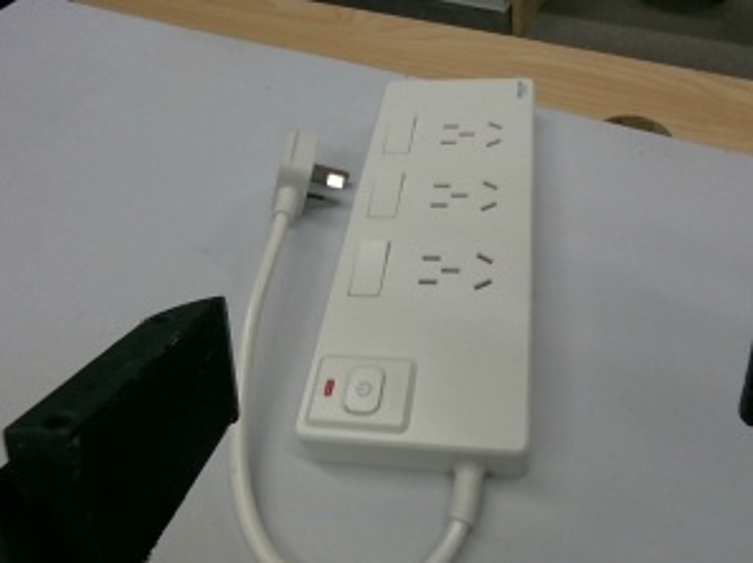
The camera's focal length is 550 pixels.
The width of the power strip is 8.3 cm.
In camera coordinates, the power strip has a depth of 20.5 cm.
